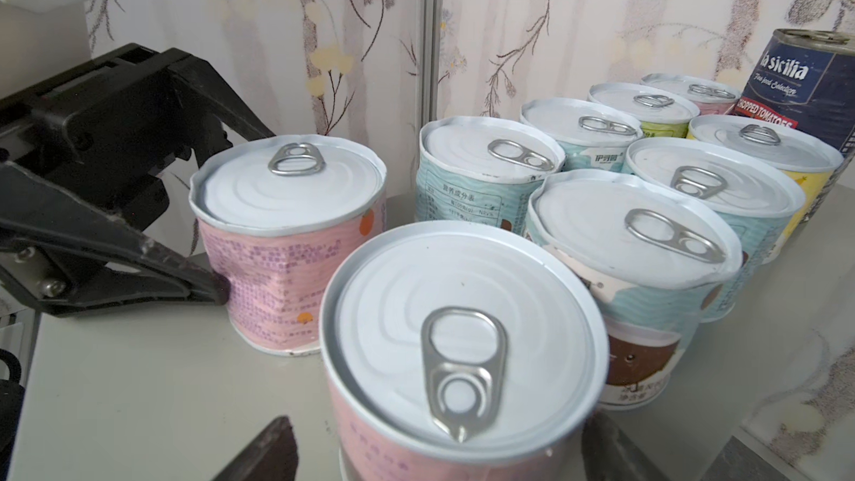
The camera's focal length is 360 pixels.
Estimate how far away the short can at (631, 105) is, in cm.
24.5
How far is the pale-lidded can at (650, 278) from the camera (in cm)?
13.9
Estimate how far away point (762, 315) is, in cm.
18.9
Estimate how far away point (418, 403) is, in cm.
7.6
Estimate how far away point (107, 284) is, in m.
0.155
